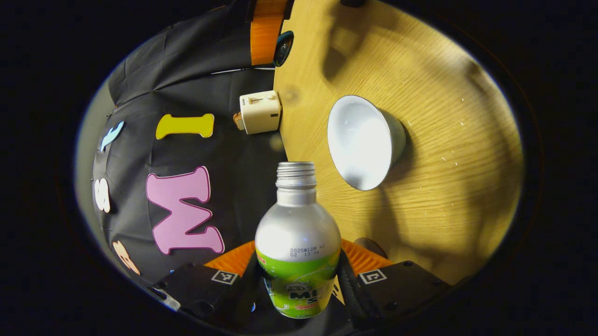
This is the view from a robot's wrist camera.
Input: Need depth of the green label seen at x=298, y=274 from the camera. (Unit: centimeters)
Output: approximately 7.0 centimeters
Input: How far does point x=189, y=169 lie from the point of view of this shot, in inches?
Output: approximately 17.1 inches
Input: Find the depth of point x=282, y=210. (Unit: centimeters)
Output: approximately 8.7 centimeters
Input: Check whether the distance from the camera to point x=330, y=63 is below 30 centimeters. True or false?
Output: true
